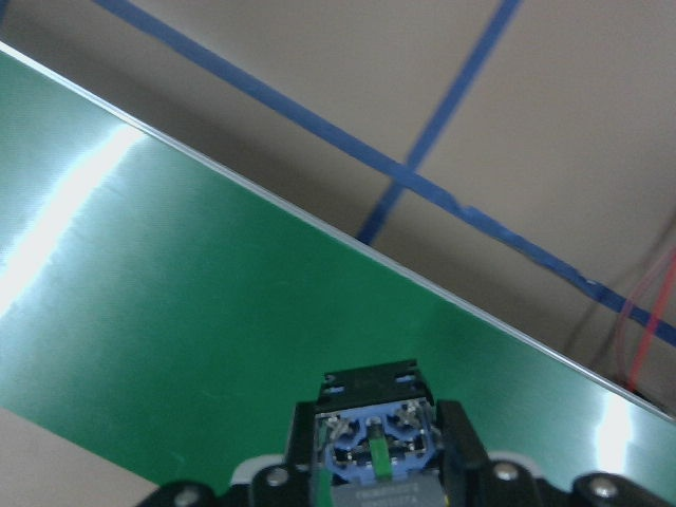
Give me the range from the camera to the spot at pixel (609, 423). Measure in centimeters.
~23.0 centimeters.
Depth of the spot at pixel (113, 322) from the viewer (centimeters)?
~22.3 centimeters.
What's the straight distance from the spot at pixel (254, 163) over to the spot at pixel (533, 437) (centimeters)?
~20.4 centimeters.
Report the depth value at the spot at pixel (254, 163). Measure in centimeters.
~27.9 centimeters.
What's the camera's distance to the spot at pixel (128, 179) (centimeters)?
~21.3 centimeters.
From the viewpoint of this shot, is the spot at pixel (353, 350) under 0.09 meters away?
No.
